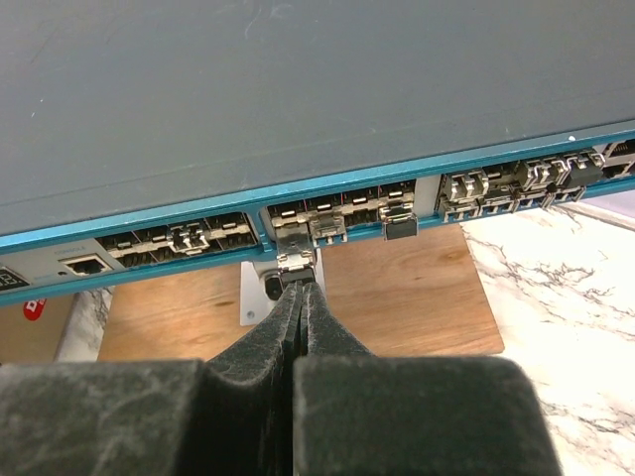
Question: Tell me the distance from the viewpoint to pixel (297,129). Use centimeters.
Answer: 15.4 centimetres

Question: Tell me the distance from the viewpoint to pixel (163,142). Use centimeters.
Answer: 15.9 centimetres

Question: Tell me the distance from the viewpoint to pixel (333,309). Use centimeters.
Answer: 43.2 centimetres

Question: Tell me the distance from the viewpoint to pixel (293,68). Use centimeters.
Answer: 17.7 centimetres

